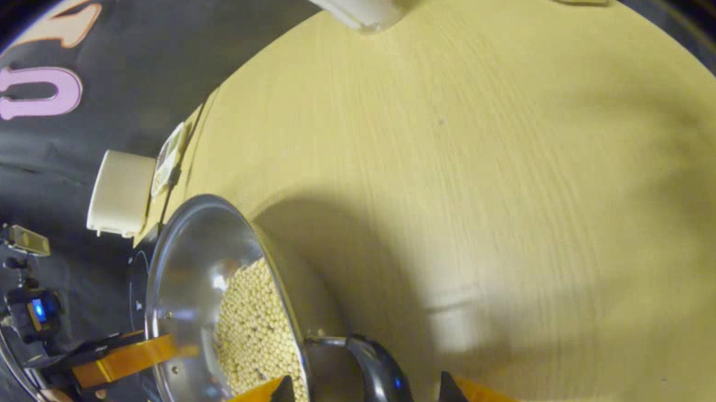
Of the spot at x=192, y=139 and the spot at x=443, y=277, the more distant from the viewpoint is the spot at x=192, y=139.
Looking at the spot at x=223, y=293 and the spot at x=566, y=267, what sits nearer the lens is the spot at x=566, y=267.
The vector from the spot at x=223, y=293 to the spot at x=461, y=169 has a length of 11.4 inches.
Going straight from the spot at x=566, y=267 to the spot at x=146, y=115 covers 31.4 inches.
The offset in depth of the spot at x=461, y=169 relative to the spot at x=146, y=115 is -14.3 inches.
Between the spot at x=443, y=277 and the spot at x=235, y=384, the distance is 11.1 inches.
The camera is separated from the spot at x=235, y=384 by 9.9 inches.
